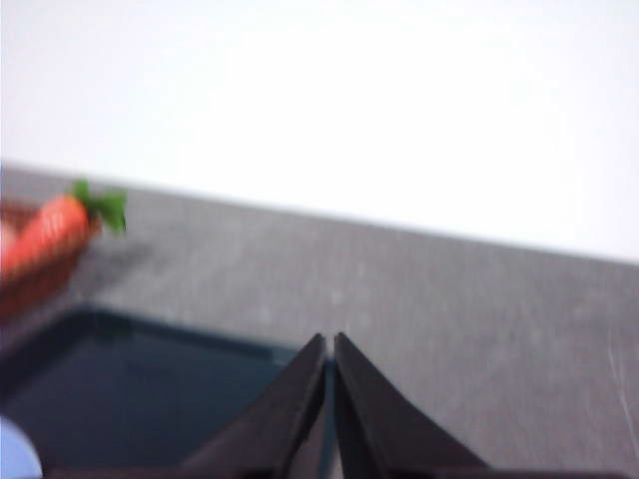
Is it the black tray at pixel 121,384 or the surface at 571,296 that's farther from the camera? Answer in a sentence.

It would be the surface at 571,296.

